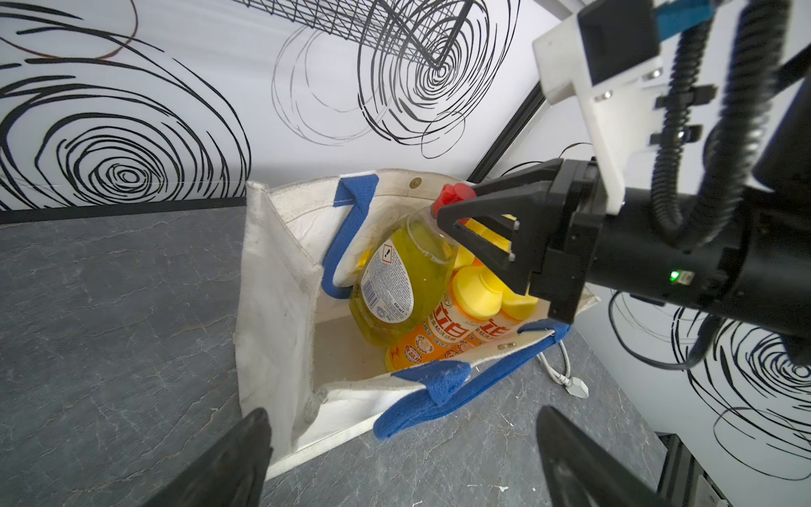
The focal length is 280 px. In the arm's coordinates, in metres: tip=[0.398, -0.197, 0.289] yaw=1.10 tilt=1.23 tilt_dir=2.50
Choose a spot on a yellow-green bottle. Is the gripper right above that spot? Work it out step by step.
Yellow-green bottle: at (404, 279)
Where the gripper would land: (281, 487)
Offset right in the picture ≈ 0.052 m
Offset up in the picture ≈ 0.144 m
Picture right, in the arm's axes = (cos(yaw), sin(yaw)) = (cos(1.10), sin(1.10)) = (0.454, 0.891)
Picture up, in the arm's axes = (-sin(yaw), cos(yaw)) = (-0.891, 0.454)
Move = offset right × picture right + offset up × picture up = 0.052 × (0.454, 0.891) + 0.144 × (-0.891, 0.454) = (-0.105, 0.112) m
Target = tip + move = (0.398, -0.197) + (-0.105, 0.112) = (0.293, -0.085) m
Length of the move = √((-0.105)² + 0.112²) = 0.154 m
Lined up (within 0.02 m)? 0.154 ≥ 0.02, so no
